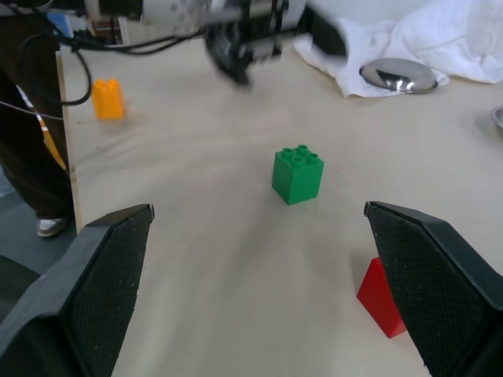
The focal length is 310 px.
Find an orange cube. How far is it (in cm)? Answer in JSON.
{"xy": [109, 99], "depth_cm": 38.5}
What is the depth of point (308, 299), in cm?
19.6
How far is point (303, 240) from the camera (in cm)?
23.8
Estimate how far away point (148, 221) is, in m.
0.098
